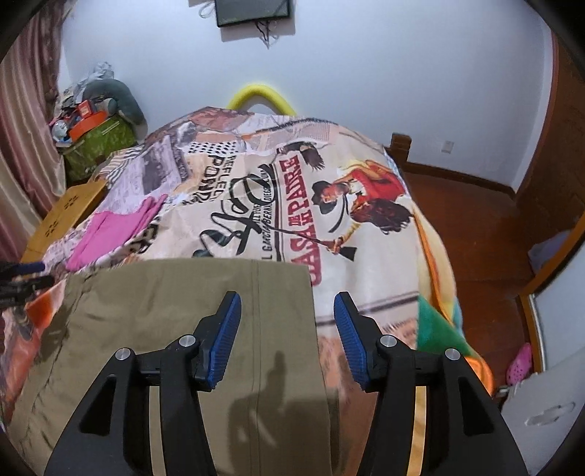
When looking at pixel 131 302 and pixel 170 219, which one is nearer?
pixel 131 302

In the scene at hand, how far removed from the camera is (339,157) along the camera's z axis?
364 millimetres

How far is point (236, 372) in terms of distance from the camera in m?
0.18

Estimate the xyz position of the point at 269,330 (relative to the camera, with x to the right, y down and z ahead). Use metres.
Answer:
(-0.017, 0.086, 0.213)

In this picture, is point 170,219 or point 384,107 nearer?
point 170,219

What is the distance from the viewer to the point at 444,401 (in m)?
0.04

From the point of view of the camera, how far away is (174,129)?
0.53 metres

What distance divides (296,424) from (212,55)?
1.52m

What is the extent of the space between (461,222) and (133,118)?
225.9cm

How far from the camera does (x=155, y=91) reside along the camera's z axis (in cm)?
107.4

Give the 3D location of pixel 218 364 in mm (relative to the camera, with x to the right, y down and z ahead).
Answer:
(-25, 44, 72)

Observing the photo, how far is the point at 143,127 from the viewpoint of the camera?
1281 mm

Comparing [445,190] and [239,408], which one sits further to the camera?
[445,190]

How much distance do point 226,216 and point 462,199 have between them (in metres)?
1.56

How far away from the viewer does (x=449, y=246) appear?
95.1cm

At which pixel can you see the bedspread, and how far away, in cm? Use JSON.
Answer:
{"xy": [329, 205], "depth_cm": 32.6}

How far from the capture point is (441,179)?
130.0 centimetres

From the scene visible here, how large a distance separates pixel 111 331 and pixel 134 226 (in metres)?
0.20
